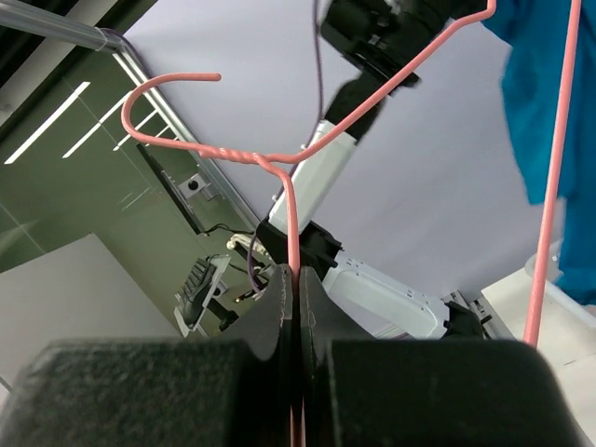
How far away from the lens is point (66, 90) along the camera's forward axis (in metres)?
2.22

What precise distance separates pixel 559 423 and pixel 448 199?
0.84 meters

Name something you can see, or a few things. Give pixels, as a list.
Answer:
- hook (191, 77)
- wire (293, 234)

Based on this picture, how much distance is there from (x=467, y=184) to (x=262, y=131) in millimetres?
461

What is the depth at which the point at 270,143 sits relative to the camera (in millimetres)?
796

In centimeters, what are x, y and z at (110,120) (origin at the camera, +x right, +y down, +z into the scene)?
(-120.3, -67.2, 227.4)

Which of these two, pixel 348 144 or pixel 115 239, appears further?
pixel 115 239

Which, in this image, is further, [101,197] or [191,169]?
[101,197]

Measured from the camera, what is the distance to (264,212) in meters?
0.86

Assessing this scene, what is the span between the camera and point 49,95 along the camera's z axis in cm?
224.3

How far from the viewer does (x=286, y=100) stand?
761 mm

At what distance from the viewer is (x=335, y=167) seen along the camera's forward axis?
474 millimetres

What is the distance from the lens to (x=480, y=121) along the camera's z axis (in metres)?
0.75

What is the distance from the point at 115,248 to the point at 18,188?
79.1cm

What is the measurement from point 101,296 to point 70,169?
889 millimetres

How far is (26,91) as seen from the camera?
6.755ft

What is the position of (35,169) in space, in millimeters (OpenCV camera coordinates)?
(-1819, -400, 2467)

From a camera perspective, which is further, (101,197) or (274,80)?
(101,197)
